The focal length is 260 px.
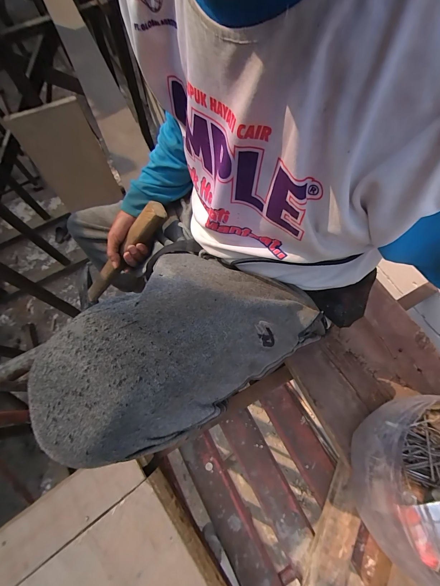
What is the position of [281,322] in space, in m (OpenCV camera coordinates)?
(0.075, 0.037, 0.320)

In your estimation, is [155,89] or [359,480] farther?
[359,480]

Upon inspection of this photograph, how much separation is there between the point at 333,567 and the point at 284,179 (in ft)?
2.151

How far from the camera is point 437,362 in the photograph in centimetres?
53.6

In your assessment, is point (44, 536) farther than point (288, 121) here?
Yes

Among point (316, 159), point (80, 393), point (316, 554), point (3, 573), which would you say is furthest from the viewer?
point (316, 554)

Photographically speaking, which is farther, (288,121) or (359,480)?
(359,480)

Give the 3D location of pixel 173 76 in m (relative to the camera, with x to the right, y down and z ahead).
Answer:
(-0.047, -0.222, 0.268)

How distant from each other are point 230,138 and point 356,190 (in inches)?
4.25

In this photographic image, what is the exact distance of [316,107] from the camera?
16.3 cm

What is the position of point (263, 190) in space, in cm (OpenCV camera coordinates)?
(4.1, -9.6, 24.6)

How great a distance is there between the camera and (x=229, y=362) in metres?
0.239

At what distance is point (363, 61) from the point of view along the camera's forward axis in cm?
13.5

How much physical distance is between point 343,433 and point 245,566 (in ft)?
1.027

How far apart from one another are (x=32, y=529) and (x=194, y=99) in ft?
1.958

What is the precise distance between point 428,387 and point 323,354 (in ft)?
0.689

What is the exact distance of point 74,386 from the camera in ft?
0.521

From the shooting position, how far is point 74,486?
0.402 meters

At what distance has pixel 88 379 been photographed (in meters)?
0.160

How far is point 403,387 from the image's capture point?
524 millimetres

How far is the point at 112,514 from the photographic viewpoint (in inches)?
15.43

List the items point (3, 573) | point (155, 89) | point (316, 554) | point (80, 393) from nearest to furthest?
point (80, 393) < point (155, 89) < point (3, 573) < point (316, 554)

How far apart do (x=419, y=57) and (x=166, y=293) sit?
0.229 meters
